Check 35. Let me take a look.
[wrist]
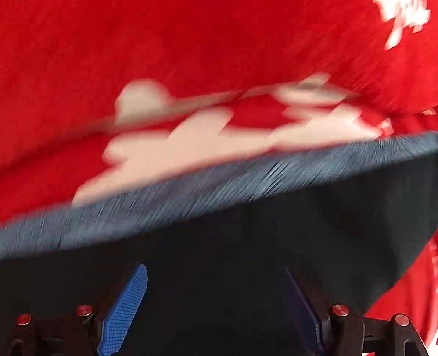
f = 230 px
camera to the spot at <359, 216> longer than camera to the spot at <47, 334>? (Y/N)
Y.
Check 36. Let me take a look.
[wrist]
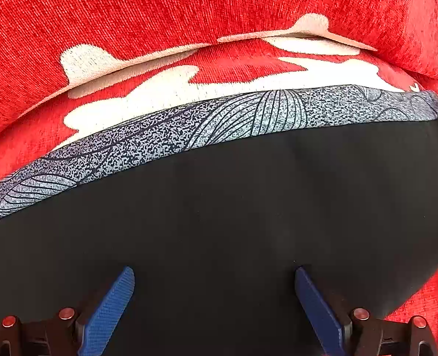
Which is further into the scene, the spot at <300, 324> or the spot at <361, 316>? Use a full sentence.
Comparing how far the spot at <300, 324> and the spot at <361, 316> are from the camera, the farther is the spot at <300, 324>.
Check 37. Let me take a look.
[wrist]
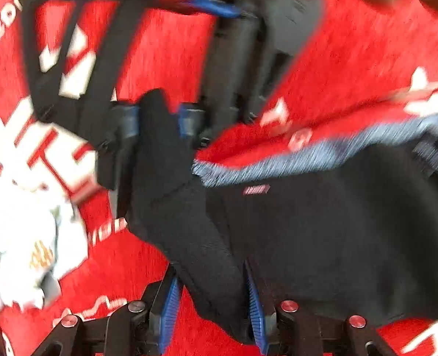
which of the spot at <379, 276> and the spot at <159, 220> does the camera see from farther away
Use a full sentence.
Of the spot at <379, 276> and the spot at <159, 220>, the more remote from the camera is the spot at <379, 276>.
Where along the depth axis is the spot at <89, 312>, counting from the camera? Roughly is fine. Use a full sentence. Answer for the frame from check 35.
Along the camera's viewing axis, the spot at <89, 312> is 7 centimetres out.
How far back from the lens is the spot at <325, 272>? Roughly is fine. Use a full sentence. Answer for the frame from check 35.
Relative to the camera, the spot at <325, 272> sits at a depth of 21 centimetres.
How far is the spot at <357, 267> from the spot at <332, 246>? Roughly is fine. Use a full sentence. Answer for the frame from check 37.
The distance of the spot at <357, 267> from the spot at <332, 246> is about 3 centimetres.
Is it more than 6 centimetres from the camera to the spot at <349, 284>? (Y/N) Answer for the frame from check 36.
Y.
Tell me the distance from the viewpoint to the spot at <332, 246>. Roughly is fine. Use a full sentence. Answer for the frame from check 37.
The spot at <332, 246> has a depth from the camera of 17 centimetres.
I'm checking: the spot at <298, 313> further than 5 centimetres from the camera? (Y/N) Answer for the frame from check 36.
Y.
